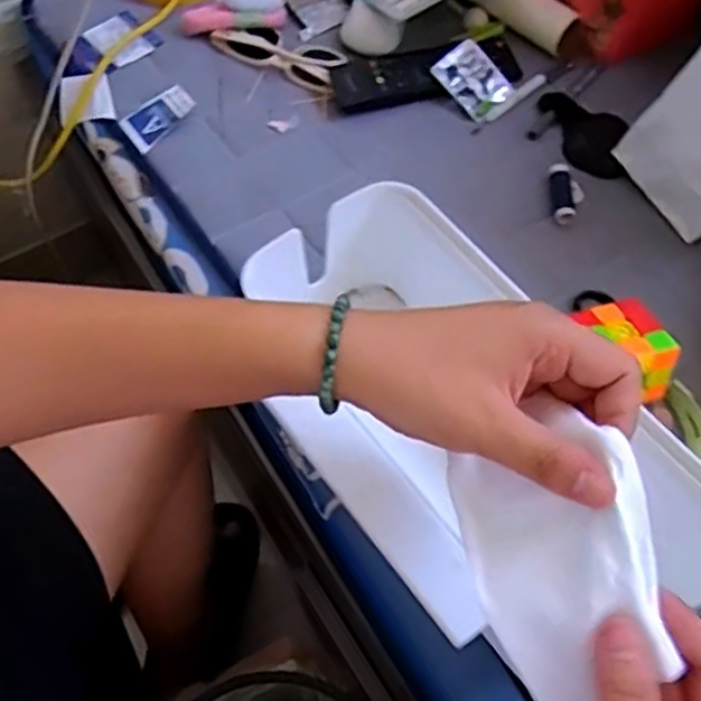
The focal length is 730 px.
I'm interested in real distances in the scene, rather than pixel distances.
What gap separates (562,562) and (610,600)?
23 millimetres

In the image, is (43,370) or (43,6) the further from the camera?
(43,6)

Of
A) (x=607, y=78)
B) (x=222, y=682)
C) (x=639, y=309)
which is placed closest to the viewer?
(x=639, y=309)

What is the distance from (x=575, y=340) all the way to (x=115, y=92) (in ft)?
1.932

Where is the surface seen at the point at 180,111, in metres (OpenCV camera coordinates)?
(-0.162, -0.229, 0.697)

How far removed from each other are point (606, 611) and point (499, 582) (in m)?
0.047

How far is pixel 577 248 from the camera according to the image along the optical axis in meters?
0.633

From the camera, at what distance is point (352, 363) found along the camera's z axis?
30.3 centimetres

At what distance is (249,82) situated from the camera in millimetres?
733

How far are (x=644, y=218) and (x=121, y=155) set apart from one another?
488mm

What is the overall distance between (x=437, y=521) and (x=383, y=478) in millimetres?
37

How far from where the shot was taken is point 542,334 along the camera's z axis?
0.297 m

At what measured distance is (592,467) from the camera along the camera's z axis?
0.934 feet

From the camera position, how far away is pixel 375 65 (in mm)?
705

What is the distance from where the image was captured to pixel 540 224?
2.106ft

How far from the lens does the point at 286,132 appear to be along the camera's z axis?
69.5cm

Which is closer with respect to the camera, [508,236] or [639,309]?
[639,309]

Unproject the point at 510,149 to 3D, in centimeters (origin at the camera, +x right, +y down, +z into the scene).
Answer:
(14.9, -18.8, 68.1)

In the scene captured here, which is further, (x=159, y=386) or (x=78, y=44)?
(x=78, y=44)

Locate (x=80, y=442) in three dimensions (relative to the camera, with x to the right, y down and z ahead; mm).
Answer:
(-178, 61, 480)

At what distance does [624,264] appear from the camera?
0.628 meters

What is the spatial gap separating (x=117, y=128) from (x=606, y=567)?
60.9cm

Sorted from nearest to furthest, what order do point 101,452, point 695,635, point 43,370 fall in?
point 695,635
point 43,370
point 101,452
